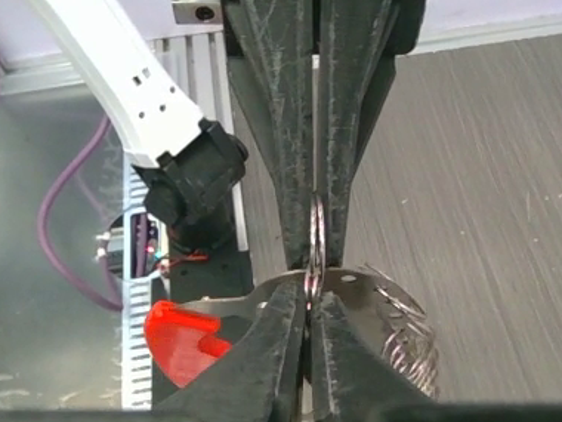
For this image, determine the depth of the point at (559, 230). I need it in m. 0.633 m
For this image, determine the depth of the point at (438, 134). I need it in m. 0.720 m
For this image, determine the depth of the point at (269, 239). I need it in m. 0.659 m
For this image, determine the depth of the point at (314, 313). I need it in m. 0.131 m
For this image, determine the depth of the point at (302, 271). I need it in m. 0.162 m
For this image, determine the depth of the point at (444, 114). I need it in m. 0.737 m
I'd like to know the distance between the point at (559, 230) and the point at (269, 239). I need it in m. 0.295 m
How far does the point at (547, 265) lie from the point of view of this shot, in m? 0.612 m
